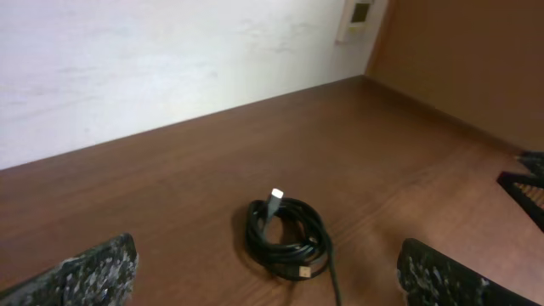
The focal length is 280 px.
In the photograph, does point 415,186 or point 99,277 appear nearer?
point 99,277

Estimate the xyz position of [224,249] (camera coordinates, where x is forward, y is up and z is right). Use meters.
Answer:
(0.383, -0.133, -0.067)

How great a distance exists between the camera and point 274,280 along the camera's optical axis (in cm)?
35.9

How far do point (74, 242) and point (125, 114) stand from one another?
25.1 cm

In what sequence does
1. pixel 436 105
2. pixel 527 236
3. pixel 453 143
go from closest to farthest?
pixel 527 236 → pixel 453 143 → pixel 436 105

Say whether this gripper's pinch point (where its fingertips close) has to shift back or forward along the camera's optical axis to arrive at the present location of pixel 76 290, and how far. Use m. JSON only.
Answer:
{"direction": "back", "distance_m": 0.030}

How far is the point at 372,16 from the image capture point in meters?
0.867

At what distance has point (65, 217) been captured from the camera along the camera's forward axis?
38.3cm

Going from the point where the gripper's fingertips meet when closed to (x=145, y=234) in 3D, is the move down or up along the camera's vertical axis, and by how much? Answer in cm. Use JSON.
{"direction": "down", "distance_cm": 7.8}

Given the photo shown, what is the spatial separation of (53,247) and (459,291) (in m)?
0.438

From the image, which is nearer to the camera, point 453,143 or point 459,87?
point 453,143

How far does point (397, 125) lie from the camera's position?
2.481 feet

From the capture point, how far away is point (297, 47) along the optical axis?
0.731 m

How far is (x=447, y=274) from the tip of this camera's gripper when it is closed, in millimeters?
53

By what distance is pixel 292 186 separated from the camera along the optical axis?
0.503m

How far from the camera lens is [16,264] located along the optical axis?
12.82 inches

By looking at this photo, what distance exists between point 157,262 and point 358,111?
639 millimetres

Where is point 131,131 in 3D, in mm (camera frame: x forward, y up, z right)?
(545, 44, -281)

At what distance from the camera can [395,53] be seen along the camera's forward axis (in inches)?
37.32

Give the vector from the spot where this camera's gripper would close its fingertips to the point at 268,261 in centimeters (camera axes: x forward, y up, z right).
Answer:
(27.1, -10.9, -0.5)

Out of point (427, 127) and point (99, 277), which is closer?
point (99, 277)

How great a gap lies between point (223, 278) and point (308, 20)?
0.634 m

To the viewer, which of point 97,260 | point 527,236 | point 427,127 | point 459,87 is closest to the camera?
point 97,260

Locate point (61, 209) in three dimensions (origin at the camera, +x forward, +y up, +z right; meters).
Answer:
(0.392, -0.080, -0.303)

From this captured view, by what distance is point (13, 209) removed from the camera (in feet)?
1.249

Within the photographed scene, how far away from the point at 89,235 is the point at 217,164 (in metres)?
0.226

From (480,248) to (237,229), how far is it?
40.2cm
